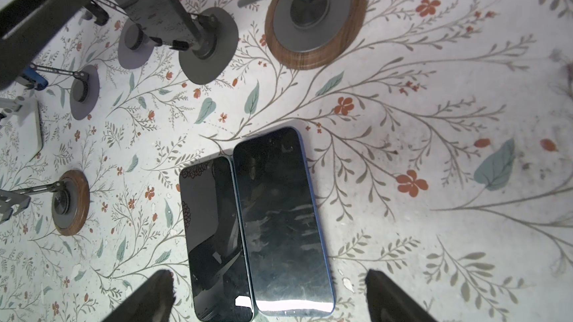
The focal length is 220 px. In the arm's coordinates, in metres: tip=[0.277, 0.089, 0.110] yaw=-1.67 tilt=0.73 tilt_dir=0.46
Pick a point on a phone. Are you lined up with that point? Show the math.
Phone: at (290, 279)
Going straight down, the gripper lands at: (320, 242)
Gap right in the image ~ -0.026 m
Gap up in the image ~ -0.031 m
Image right, in the arm's axes = (cos(yaw), sin(yaw)) = (cos(-1.67), sin(-1.67)) = (-0.099, -0.995)
Image up, in the arm's axes = (-sin(yaw), cos(yaw)) = (0.995, -0.099)
Move = gap right * image right + gap up * image up = -0.026 * (-0.099, -0.995) + (-0.031) * (0.995, -0.099) = (-0.028, 0.029) m
Target = tip + move = (0.277, 0.089) + (-0.028, 0.029) = (0.249, 0.118) m
Distance to move = sqrt((-0.028)**2 + 0.029**2) = 0.040 m
Lined up (within 0.02 m)? 0.040 >= 0.02, so no
